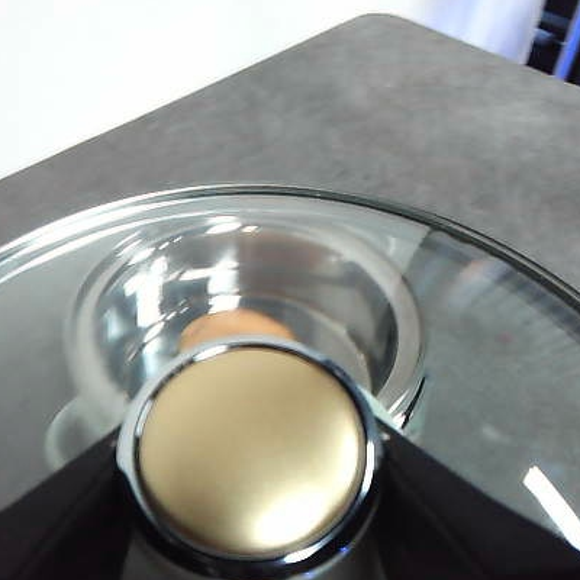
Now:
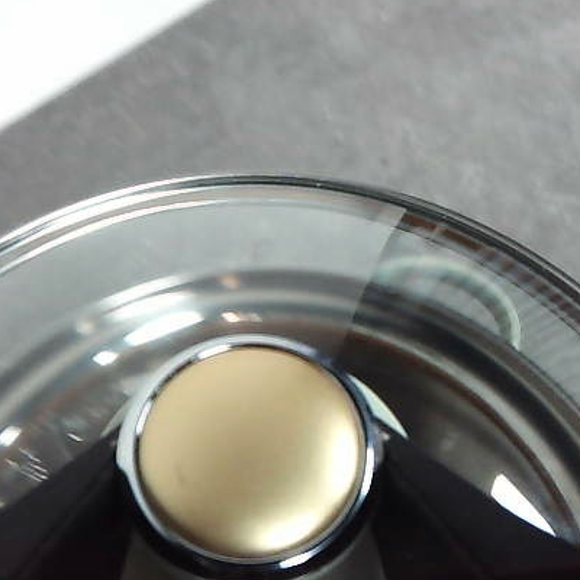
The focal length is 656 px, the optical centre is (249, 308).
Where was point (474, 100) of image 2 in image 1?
[436, 146]
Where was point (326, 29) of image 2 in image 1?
[344, 88]
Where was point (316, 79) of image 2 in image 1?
[331, 120]
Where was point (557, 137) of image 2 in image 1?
[486, 174]
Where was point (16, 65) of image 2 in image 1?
[130, 88]
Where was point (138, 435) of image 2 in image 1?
moved
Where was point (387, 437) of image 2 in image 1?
on the gripper
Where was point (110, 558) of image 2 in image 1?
on the gripper
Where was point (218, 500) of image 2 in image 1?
moved
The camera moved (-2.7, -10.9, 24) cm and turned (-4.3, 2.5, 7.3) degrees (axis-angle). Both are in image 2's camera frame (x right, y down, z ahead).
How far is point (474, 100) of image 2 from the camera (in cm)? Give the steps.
In image 1: (436, 146)
Lens distortion: small
Corrected for the turn = (436, 146) rotated by (4.3, -2.5, -7.3) degrees = (384, 74)
Disparity in x = 384 - 474 = -90 px
Pixels from centre = 384 - 249 = 135 px
Depth = (focal length × move right - pixels from centre × move ahead) / disparity = (656 × (-2.7) - 135 × 24) / (-90) = (-1771.2 - 3240) / (-90) = -5011.2 / (-90) = 55.7 cm
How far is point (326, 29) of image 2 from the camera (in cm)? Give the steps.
In image 1: (344, 88)
Lens distortion: small
Corrected for the turn = (344, 88) rotated by (4.3, -2.5, -7.3) degrees = (285, 24)
Disparity in x = 285 - 326 = -41 px
Pixels from centre = 285 - 249 = 36 px
Depth = (focal length × move right - pixels from centre × move ahead) / disparity = (656 × (-2.7) - 36 × 24) / (-41) = (-1771.2 - 864) / (-41) = -2635.2 / (-41) = 64.3 cm
